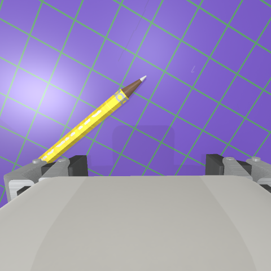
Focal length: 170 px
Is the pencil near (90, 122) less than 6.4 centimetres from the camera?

no

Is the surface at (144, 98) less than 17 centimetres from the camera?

yes

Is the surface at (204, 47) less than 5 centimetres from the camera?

no

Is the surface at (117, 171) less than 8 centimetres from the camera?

no

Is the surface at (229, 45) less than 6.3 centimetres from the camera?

no

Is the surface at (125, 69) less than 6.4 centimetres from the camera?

no

